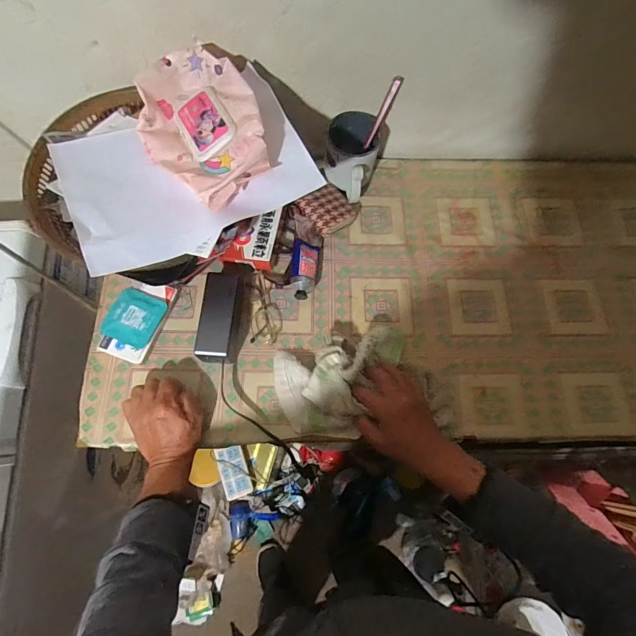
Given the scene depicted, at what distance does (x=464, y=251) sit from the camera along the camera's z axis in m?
0.640

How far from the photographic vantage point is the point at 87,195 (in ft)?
1.471

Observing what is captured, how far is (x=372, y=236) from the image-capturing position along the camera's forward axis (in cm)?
63.9

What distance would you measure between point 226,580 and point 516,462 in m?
0.992

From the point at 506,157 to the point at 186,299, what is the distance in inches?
24.76

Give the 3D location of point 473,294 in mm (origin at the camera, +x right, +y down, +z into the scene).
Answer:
(259, -39, 619)

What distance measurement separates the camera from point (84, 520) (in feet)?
3.776

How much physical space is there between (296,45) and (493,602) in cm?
114.1

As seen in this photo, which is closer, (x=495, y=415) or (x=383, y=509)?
(x=495, y=415)

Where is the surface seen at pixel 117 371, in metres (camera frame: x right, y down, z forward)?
(-0.302, 0.081, 0.560)

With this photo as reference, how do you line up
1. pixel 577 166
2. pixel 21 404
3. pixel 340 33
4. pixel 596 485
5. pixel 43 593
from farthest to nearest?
pixel 43 593
pixel 596 485
pixel 577 166
pixel 21 404
pixel 340 33

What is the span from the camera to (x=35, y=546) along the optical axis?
1.023m

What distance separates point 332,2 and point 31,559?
56.49 inches

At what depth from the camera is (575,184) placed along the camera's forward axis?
0.677 m

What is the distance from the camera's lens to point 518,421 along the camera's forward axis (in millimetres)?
557

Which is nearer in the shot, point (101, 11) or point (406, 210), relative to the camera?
point (101, 11)

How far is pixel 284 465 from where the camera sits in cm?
129.6

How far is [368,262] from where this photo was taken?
0.625 meters

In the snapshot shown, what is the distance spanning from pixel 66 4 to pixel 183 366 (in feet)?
1.536

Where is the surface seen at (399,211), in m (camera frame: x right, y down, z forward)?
(0.145, -0.189, 0.656)

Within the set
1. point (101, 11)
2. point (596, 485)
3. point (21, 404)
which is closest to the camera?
point (101, 11)

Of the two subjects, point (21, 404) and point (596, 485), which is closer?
point (21, 404)

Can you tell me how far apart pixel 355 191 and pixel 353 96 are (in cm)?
13.6
